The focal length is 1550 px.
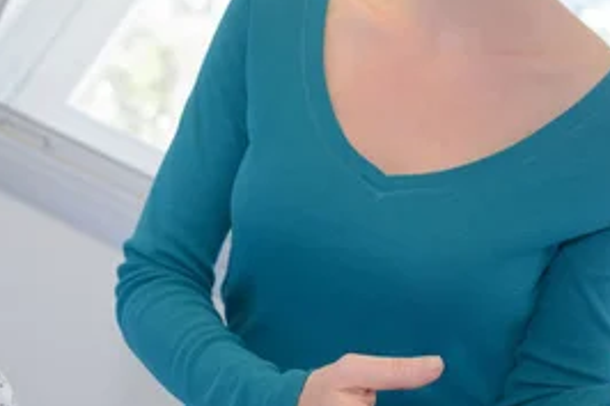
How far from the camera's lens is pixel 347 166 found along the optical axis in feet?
4.20

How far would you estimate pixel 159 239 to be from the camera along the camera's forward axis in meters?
1.32

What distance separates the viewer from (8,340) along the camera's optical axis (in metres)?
2.14

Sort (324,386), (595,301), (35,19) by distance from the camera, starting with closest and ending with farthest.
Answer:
(324,386), (595,301), (35,19)

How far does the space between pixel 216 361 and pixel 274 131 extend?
22 centimetres

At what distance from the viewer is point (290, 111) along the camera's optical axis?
131 centimetres

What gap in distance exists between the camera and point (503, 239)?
125 centimetres

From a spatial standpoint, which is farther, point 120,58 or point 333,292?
point 120,58

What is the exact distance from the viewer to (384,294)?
4.10ft

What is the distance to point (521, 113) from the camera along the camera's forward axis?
132 centimetres

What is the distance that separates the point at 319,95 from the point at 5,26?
42.1 inches

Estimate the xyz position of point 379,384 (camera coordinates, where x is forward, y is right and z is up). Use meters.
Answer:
(1.04, 0.05, -0.12)

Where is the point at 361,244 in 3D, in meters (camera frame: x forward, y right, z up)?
(1.25, 0.05, -0.03)

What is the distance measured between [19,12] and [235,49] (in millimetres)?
1019

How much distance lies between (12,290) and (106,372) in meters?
0.17

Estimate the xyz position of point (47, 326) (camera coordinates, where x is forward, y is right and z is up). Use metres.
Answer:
(2.14, -0.35, -0.17)

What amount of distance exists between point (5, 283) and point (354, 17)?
3.02 ft

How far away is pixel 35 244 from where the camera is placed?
2.14 meters

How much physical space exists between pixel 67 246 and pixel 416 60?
0.90 metres

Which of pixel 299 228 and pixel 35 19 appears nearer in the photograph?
pixel 299 228

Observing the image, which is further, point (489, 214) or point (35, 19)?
point (35, 19)

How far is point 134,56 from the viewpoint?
237 cm

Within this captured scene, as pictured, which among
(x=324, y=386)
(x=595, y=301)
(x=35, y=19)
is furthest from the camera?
(x=35, y=19)
